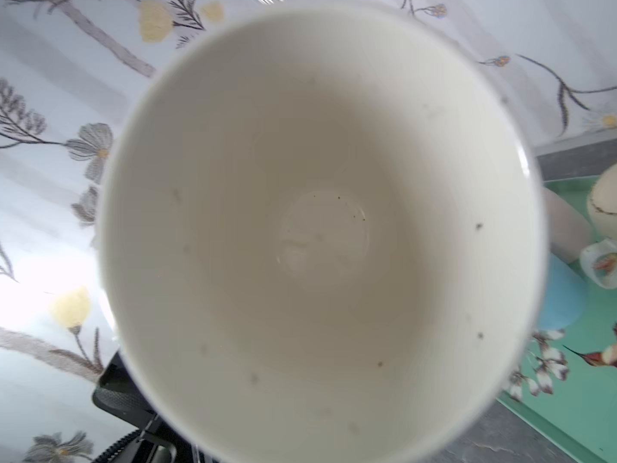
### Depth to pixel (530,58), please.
~0.424 metres

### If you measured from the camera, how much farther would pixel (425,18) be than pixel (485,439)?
~0.134 metres

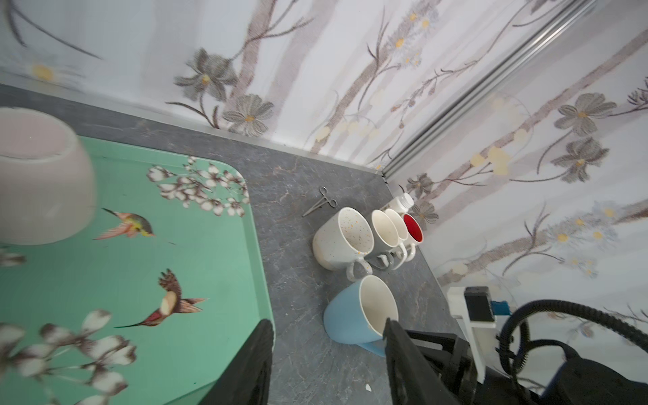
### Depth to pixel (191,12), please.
~0.327 metres

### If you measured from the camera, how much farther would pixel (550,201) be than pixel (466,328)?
~0.336 metres

